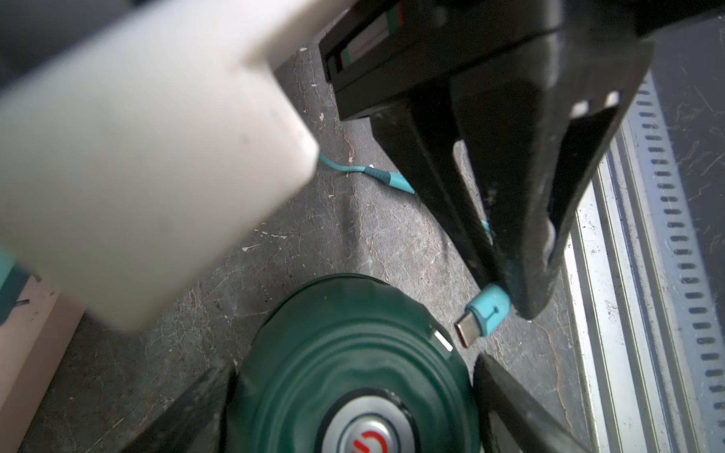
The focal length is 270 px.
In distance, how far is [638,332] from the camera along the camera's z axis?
0.22 metres

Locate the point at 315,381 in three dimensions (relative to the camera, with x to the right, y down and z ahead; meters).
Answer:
(-0.013, 0.039, 0.074)

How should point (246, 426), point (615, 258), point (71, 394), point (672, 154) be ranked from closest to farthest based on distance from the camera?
point (246, 426) < point (71, 394) < point (615, 258) < point (672, 154)

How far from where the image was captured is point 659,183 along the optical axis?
0.813 ft

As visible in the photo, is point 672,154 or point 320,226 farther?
point 672,154

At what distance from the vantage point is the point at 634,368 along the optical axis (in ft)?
0.70

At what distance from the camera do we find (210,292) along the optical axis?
177 millimetres

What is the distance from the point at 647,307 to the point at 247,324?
0.30 metres

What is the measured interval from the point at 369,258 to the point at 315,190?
0.06 meters

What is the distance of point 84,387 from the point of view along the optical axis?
15.7 cm

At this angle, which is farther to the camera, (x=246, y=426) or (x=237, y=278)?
(x=237, y=278)

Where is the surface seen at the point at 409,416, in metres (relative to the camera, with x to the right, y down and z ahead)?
(0.013, 0.049, 0.076)

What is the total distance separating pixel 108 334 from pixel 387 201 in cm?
19.7

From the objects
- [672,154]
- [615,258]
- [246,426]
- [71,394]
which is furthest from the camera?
[672,154]

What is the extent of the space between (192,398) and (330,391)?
40mm

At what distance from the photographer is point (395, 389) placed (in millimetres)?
78

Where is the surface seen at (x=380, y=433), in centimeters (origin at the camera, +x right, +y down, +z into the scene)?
(0.5, 5.2, 7.4)

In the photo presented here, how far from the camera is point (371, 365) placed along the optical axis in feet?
0.26

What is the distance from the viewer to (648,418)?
20.7 centimetres

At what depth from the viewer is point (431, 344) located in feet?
0.27

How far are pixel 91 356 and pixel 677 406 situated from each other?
1.319ft

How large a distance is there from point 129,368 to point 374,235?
17.3 cm
